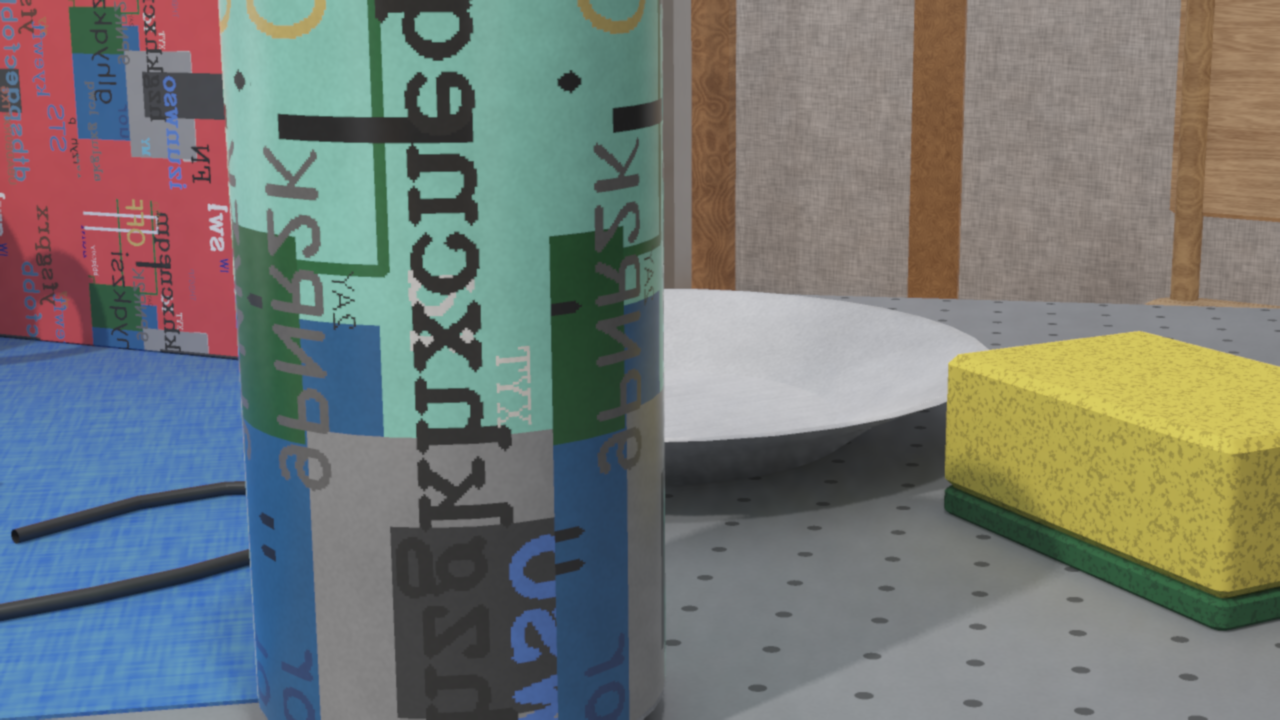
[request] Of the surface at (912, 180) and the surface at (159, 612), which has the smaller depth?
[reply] surface at (159, 612)
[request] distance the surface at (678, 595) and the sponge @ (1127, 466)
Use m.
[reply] 0.09
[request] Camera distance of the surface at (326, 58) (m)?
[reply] 0.25
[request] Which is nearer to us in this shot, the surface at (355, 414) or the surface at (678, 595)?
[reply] surface at (355, 414)
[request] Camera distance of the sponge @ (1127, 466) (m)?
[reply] 0.35
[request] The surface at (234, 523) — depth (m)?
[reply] 0.40
